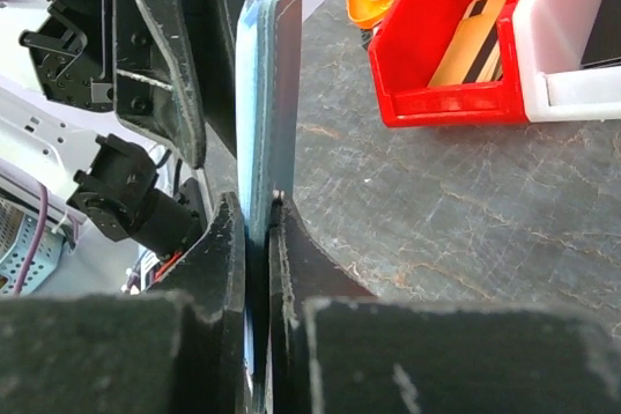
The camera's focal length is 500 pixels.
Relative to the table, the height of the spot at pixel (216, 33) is 8.6 inches.
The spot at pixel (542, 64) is 1.9 inches above the table.
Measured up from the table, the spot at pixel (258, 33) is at 9.6 inches.
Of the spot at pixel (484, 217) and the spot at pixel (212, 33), the spot at pixel (484, 217) is lower.
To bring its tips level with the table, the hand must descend 7.8 inches.
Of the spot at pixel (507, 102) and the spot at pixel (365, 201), the spot at pixel (365, 201) is lower.
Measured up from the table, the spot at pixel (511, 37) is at 2.8 inches.
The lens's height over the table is 10.9 inches.
